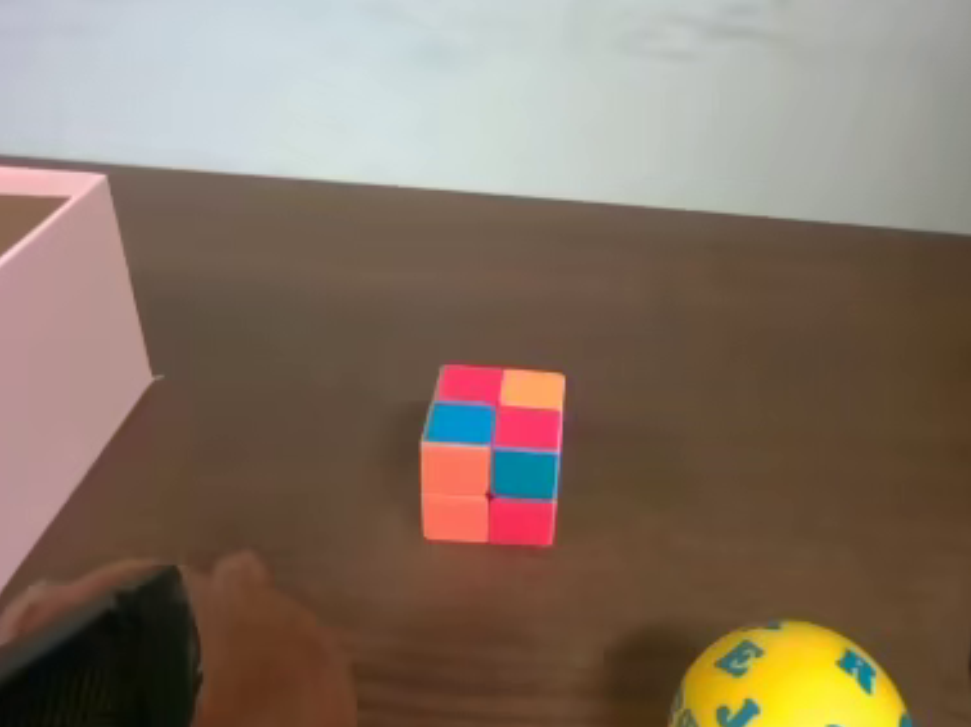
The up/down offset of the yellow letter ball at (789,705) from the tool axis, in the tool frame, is 4.1 inches down.
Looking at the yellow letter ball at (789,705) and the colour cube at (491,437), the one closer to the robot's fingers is the yellow letter ball.
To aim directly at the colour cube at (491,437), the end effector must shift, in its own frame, down.
